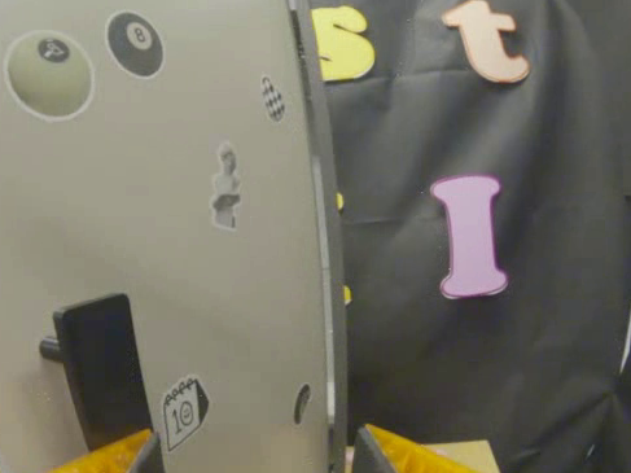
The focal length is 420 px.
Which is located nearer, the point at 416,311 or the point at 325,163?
the point at 325,163

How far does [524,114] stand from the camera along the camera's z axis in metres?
0.982

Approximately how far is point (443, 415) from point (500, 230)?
0.591m

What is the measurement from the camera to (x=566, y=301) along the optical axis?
989 millimetres

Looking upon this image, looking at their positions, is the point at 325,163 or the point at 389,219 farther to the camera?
the point at 389,219

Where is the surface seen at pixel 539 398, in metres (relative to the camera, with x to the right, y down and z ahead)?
(0.664, 0.492, 1.010)

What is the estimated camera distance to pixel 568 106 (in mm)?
958

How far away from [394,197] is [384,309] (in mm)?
320

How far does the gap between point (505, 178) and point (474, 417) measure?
74.3cm

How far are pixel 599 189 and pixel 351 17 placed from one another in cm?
83.8

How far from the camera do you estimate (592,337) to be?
975 millimetres

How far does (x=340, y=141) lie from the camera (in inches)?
41.72

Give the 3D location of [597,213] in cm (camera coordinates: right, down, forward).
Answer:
(76.7, -9.8, 96.2)

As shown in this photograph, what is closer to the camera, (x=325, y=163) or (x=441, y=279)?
(x=325, y=163)

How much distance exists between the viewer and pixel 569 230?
98.0 cm

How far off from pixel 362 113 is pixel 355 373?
775mm

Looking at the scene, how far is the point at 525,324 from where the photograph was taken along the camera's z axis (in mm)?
1011

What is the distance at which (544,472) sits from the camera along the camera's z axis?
1013mm

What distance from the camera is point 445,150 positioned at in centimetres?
102.1

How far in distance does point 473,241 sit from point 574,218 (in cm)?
30.6

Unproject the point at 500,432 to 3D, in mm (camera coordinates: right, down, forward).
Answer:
(570, 620, 1034)
